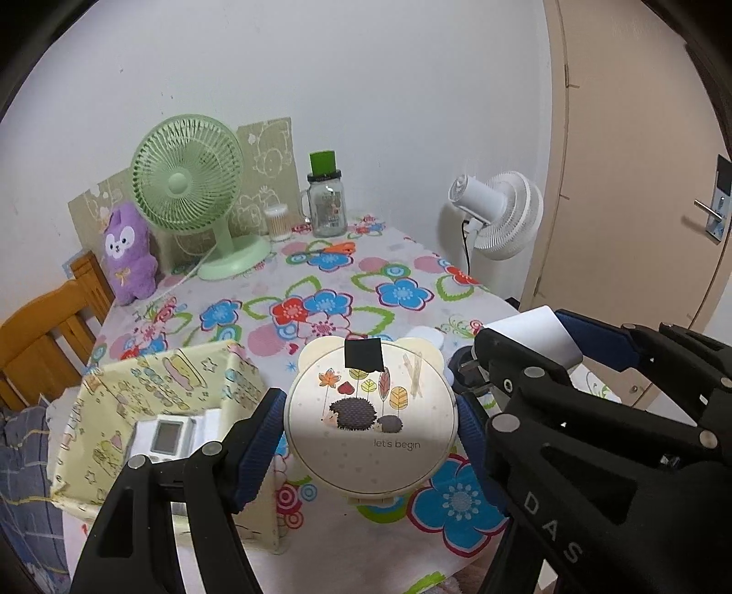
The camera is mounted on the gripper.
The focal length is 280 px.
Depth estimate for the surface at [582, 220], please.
87.3 cm
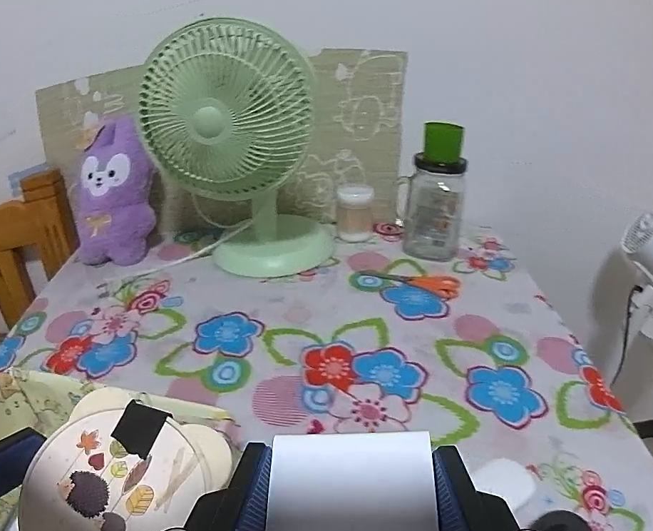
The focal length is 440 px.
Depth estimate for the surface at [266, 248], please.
59.8 cm
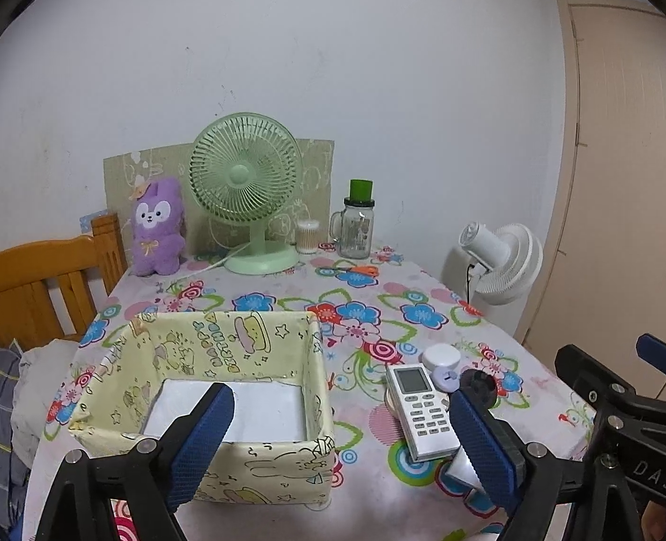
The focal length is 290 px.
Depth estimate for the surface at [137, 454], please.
5.8 cm
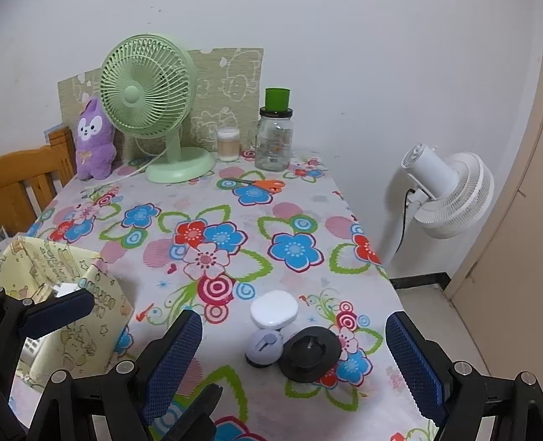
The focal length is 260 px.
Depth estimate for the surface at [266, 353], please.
23.2 cm
